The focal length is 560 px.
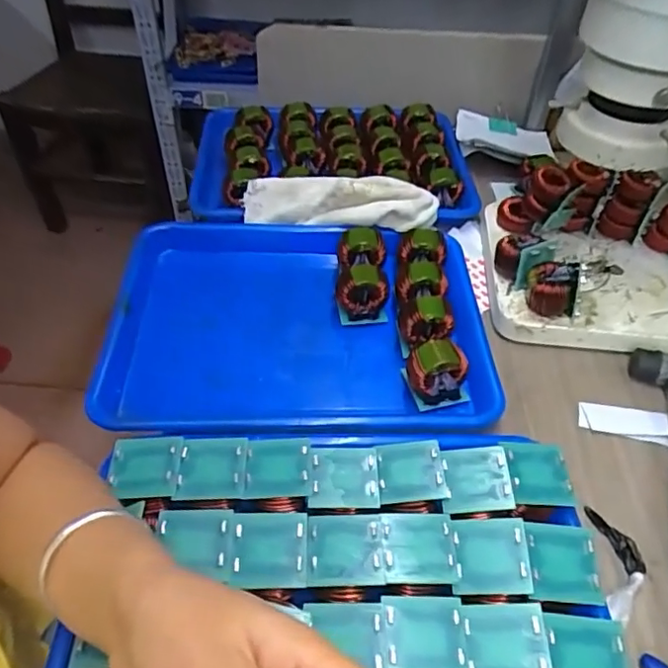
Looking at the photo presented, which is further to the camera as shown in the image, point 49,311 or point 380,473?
point 49,311

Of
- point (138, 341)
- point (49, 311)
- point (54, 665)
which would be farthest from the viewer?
point (49, 311)

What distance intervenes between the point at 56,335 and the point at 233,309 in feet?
6.563

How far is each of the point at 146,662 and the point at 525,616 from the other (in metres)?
0.216

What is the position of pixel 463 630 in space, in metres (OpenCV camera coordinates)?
(0.073, 0.168, 0.318)

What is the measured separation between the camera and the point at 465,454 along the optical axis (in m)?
0.399

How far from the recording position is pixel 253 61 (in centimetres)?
153.3

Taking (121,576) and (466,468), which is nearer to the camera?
(121,576)

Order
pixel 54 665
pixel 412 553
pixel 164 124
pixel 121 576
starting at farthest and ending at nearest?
pixel 164 124 → pixel 412 553 → pixel 54 665 → pixel 121 576

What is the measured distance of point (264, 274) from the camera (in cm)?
59.6

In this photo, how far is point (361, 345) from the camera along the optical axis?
1.770ft

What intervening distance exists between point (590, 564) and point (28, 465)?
0.356 meters

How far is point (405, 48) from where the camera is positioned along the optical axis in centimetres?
76.0

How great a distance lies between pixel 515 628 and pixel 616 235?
0.447 m

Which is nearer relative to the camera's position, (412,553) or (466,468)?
(412,553)

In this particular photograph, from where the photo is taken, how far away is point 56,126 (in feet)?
5.602

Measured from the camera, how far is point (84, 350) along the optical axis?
7.512ft

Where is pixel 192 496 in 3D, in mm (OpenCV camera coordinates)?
(-94, 108, 373)

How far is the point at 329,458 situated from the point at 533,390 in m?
0.217

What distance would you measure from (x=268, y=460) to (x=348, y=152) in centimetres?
43.6

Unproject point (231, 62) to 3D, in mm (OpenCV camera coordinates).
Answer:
(-290, -769, 1597)

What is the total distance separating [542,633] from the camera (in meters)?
0.312

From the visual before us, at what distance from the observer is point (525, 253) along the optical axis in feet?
1.741
